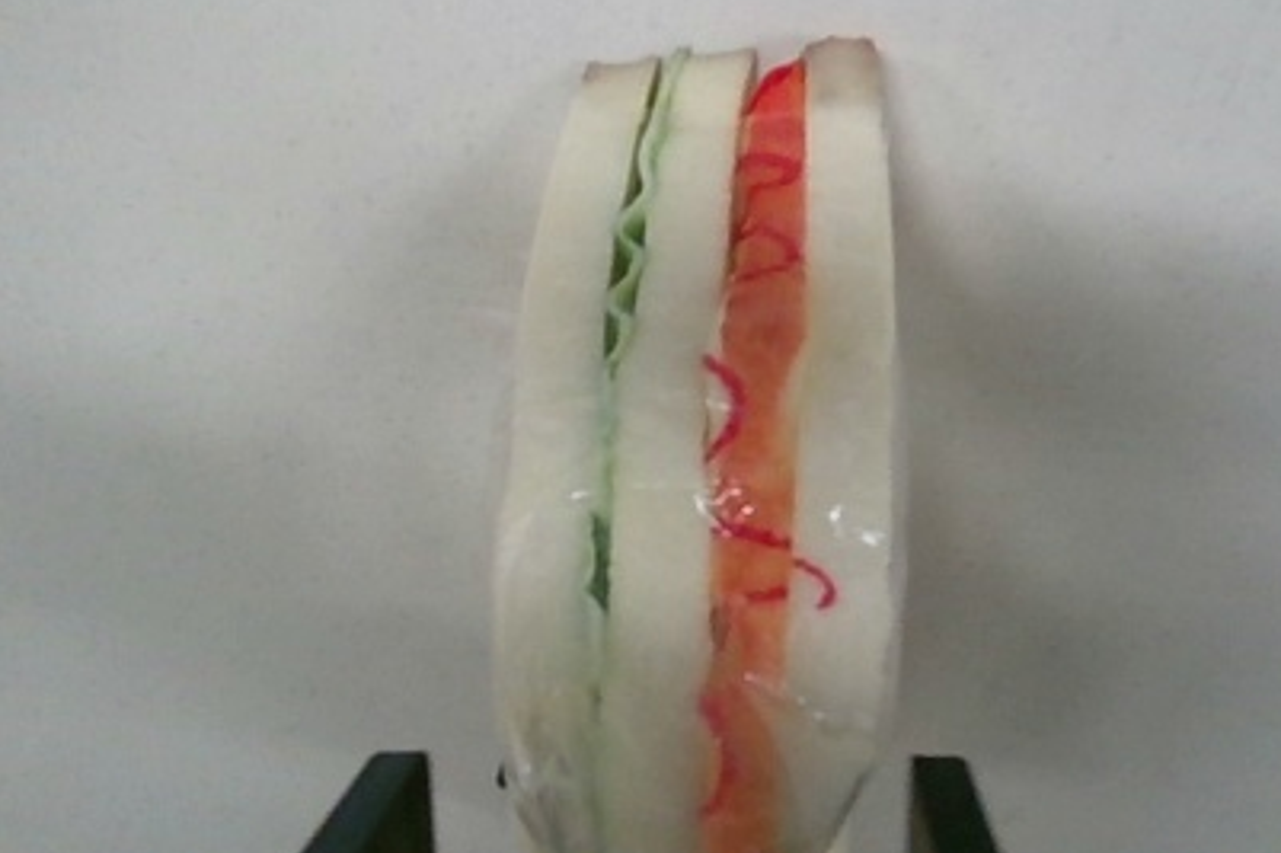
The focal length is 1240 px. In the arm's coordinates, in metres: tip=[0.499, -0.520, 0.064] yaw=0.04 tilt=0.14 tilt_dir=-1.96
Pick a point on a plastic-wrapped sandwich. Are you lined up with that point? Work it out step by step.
Plastic-wrapped sandwich: pixel (701, 567)
Spot straight below the gripper: (677, 803)
Offset right in the picture ~ 0.004 m
Offset up in the picture ~ 0.036 m
Picture right, in the arm's axes = (cos(yaw), sin(yaw)) = (cos(0.04), sin(0.04)) = (0.999, 0.040)
Picture up, in the arm's axes = (-sin(yaw), cos(yaw)) = (-0.040, 0.999)
Move = offset right * picture right + offset up * picture up = 0.004 * (0.999, 0.040) + 0.036 * (-0.040, 0.999) = (0.003, 0.036) m
Goal = tip + move = (0.499, -0.520) + (0.003, 0.036) = (0.502, -0.484) m
Distance to move = sqrt(0.003**2 + 0.036**2) = 0.036 m
Lined up (within 0.02 m)? 0.036 >= 0.02, so no
